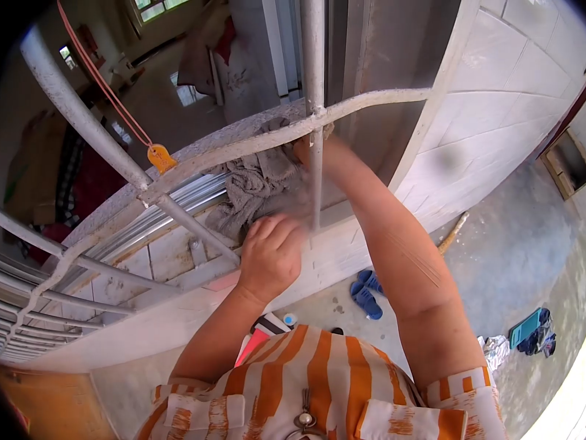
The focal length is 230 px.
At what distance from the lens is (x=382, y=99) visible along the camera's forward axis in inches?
5.43

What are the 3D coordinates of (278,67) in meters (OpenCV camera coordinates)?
(-0.041, -0.347, 0.425)

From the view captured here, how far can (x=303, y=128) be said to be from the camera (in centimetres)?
13.5

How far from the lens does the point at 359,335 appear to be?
1166 millimetres

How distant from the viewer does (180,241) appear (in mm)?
348

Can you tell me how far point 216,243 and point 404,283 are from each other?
0.21 m

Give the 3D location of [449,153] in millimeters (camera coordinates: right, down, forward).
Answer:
(245, -111, 283)

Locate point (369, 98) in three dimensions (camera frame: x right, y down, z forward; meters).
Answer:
(0.051, -0.085, 0.134)

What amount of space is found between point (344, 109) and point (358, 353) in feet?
0.98

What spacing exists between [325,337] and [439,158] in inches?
14.19

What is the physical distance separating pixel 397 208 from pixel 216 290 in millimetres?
353

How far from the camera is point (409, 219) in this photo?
228mm

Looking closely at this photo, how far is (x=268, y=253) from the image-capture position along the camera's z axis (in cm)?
26.7

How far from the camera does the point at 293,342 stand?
0.34 metres

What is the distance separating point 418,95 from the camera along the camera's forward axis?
0.476 feet

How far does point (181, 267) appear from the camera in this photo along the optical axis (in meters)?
0.33
